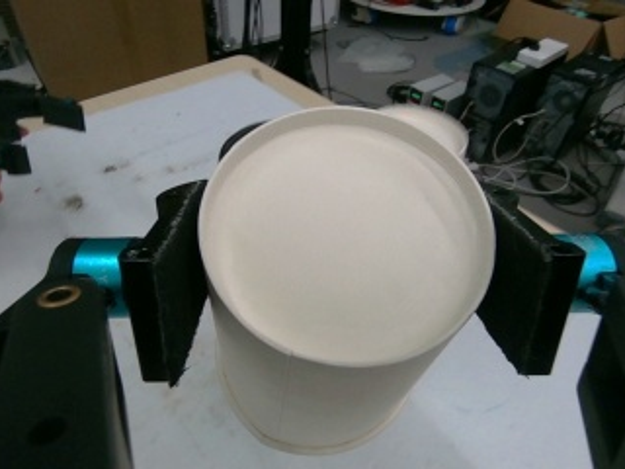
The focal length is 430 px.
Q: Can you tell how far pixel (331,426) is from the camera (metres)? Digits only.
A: 0.103
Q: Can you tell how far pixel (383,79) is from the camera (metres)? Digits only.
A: 2.278
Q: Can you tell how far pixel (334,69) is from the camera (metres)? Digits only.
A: 2.332
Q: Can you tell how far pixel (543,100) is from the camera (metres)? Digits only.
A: 1.597
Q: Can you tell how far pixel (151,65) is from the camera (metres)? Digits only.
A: 1.890
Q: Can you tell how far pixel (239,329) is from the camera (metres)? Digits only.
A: 0.082
